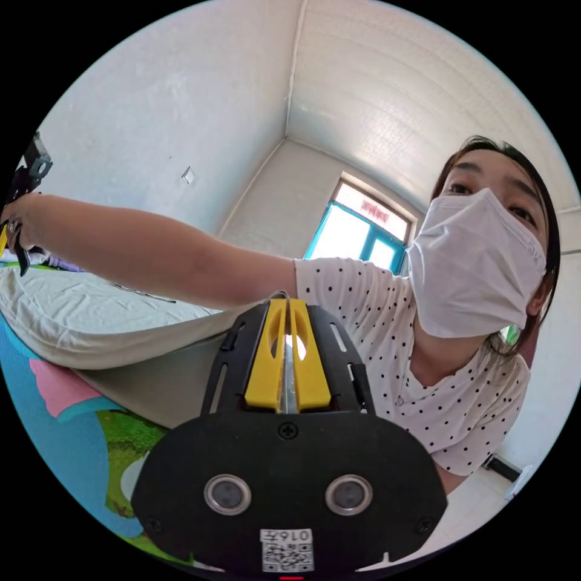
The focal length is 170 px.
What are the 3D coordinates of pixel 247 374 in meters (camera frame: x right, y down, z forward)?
(-0.021, 0.035, 0.070)

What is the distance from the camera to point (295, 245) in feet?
9.051

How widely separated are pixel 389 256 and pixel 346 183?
164.7 cm

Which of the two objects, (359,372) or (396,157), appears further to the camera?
(396,157)

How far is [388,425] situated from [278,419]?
39 mm

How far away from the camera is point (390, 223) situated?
2.911m

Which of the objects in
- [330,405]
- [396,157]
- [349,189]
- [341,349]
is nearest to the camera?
[330,405]

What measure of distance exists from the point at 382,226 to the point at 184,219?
3.279m

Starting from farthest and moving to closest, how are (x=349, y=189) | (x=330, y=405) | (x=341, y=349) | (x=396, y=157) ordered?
(x=349, y=189), (x=396, y=157), (x=341, y=349), (x=330, y=405)

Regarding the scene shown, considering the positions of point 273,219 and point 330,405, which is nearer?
point 330,405

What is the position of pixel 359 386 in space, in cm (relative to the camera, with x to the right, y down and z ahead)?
(2.8, 4.0, 6.5)

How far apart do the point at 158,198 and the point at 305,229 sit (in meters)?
2.194

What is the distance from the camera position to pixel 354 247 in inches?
115.11

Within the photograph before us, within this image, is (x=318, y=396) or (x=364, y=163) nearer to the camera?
(x=318, y=396)

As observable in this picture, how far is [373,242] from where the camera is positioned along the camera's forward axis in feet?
9.421

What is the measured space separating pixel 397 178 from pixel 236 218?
10.136 feet

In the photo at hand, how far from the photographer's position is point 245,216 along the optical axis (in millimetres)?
2668

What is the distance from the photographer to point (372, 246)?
9.426 feet

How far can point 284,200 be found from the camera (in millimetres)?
2680

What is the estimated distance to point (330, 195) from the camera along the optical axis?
2711 mm

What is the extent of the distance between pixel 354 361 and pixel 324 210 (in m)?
3.106

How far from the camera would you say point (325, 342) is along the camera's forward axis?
3.36 inches

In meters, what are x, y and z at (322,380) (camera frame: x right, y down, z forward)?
(0.012, 0.037, 0.068)
